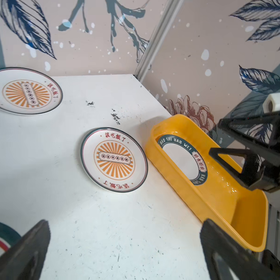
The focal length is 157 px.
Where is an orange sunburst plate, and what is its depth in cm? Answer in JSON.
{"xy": [114, 159], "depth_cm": 40.6}
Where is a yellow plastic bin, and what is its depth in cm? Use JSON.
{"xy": [223, 201], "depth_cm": 47.6}
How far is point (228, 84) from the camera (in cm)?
56.2
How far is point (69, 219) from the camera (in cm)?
28.5
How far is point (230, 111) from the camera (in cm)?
57.9
